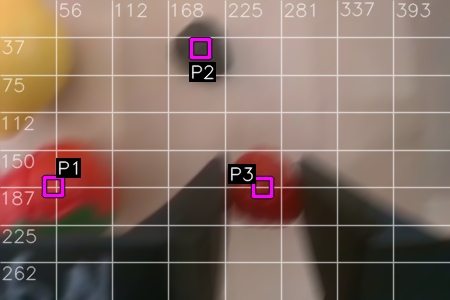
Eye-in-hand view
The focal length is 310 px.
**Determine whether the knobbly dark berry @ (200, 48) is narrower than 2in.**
yes

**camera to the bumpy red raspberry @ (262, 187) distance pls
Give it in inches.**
3.7in

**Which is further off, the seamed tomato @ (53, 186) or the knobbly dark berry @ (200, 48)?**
the knobbly dark berry

